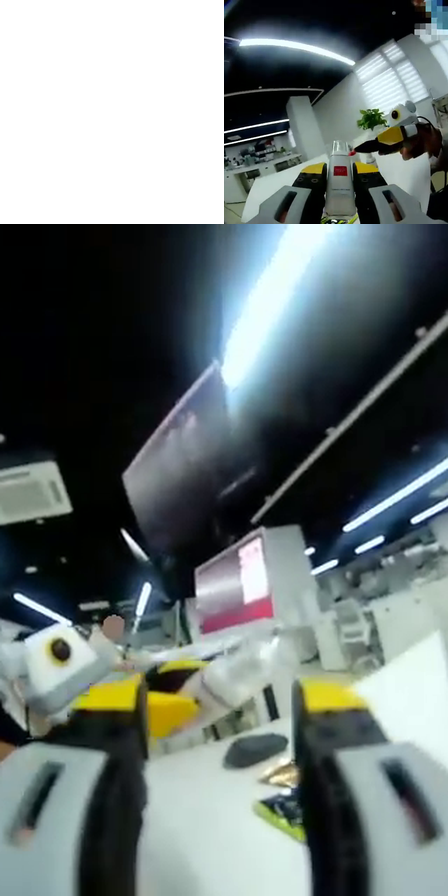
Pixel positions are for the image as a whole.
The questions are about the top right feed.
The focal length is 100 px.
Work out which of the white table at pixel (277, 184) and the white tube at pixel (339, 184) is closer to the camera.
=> The white tube.
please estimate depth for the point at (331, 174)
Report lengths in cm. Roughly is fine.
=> Approximately 9 cm.
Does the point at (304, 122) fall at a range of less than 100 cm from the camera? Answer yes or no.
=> No.
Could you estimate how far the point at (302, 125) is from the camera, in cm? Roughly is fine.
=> Approximately 283 cm.
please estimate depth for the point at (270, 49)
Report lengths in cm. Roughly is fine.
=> Approximately 139 cm.
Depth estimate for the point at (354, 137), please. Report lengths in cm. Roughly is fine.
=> Approximately 300 cm.
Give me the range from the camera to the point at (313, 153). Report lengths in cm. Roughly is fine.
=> Approximately 264 cm.
